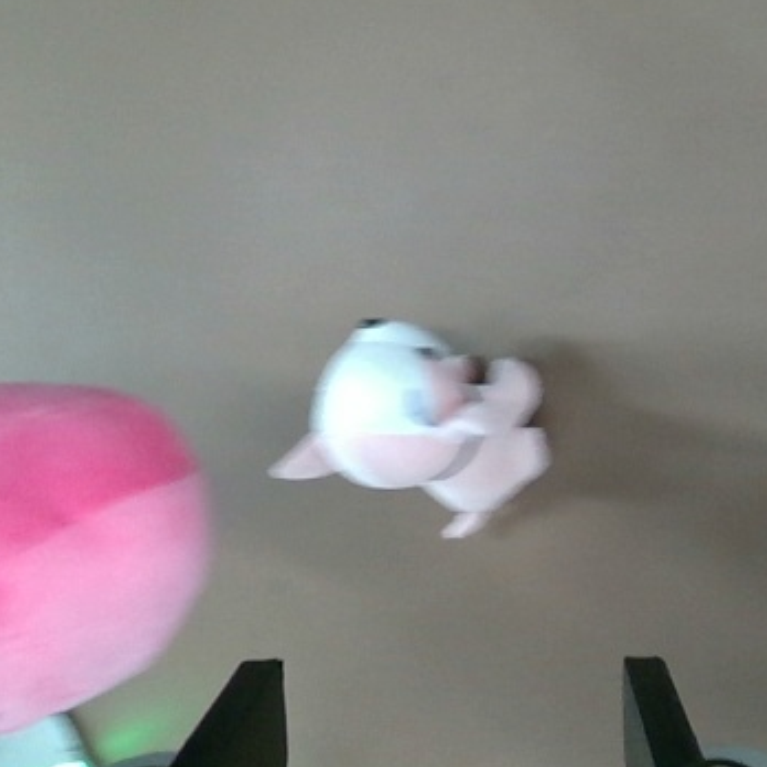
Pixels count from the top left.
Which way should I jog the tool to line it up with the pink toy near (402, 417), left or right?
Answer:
left
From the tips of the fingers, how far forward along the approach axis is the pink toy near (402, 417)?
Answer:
37.7cm
